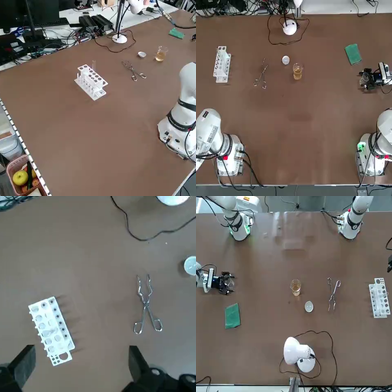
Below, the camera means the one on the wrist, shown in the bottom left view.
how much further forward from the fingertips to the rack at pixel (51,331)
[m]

0.360 metres

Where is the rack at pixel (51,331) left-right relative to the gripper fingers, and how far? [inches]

Left by 5.3 inches

